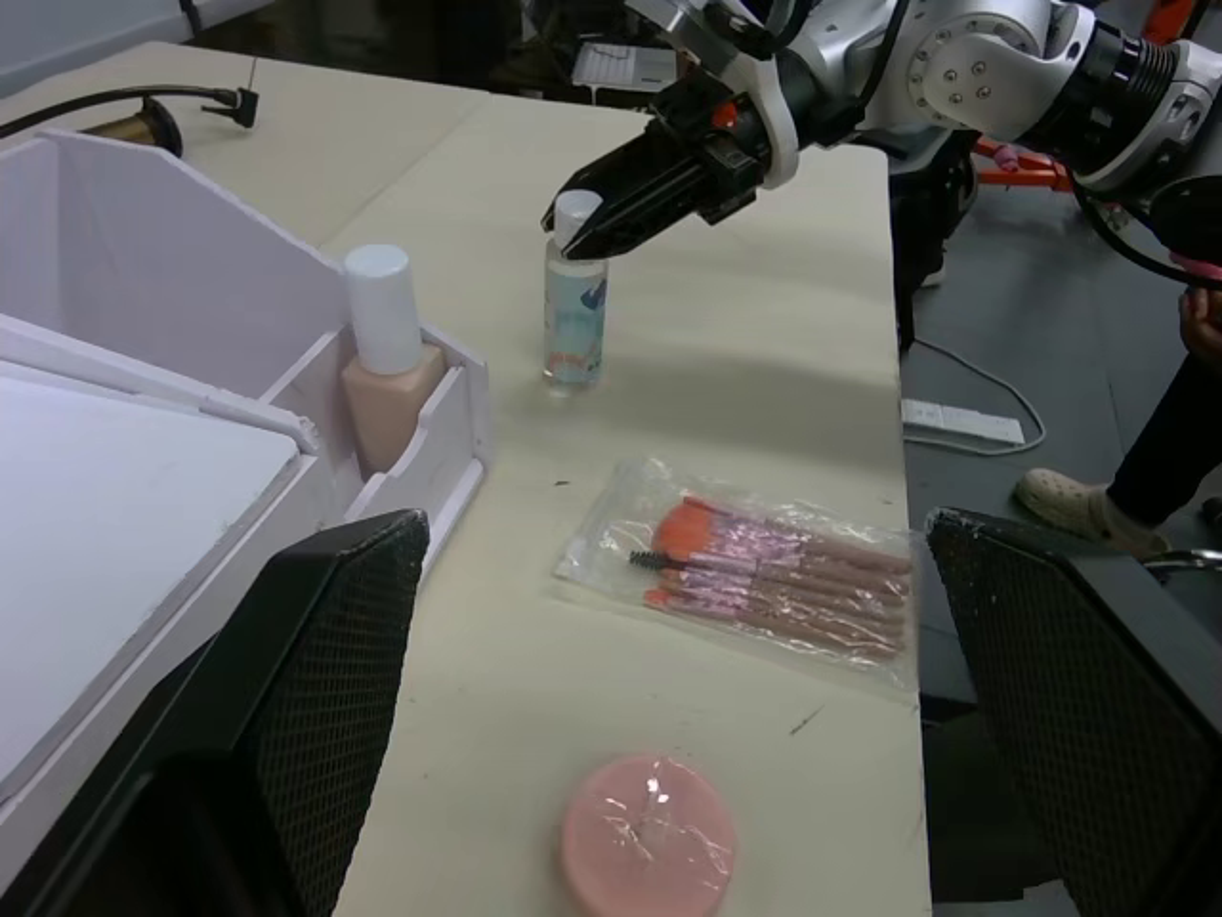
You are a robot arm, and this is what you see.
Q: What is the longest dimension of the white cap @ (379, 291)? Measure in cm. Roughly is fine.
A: 5 centimeters.
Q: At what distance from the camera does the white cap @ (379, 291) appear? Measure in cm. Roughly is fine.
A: 28 centimeters.
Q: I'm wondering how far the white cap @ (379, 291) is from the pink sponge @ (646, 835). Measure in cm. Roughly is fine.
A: 21 centimeters.
